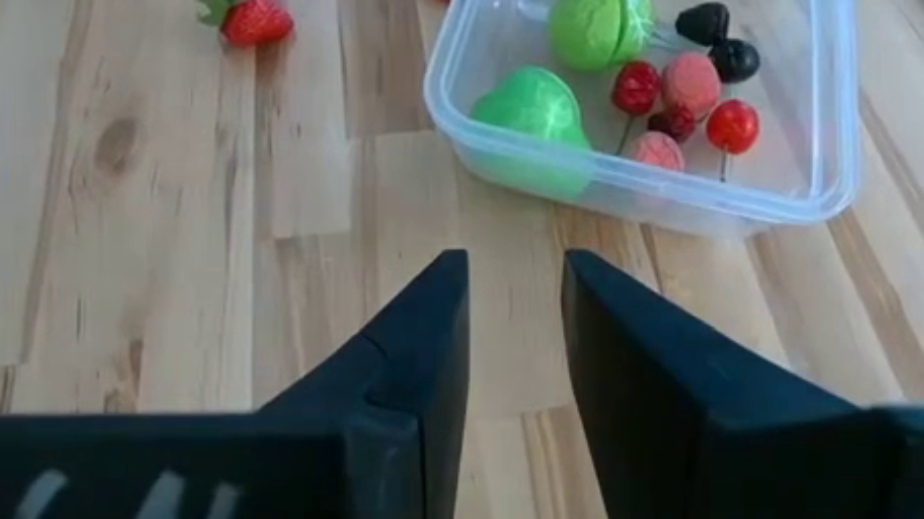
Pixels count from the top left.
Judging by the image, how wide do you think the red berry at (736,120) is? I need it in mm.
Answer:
23
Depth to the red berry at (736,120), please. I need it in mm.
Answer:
310
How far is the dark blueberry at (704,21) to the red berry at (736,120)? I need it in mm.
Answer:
59
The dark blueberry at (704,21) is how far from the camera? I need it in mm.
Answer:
337
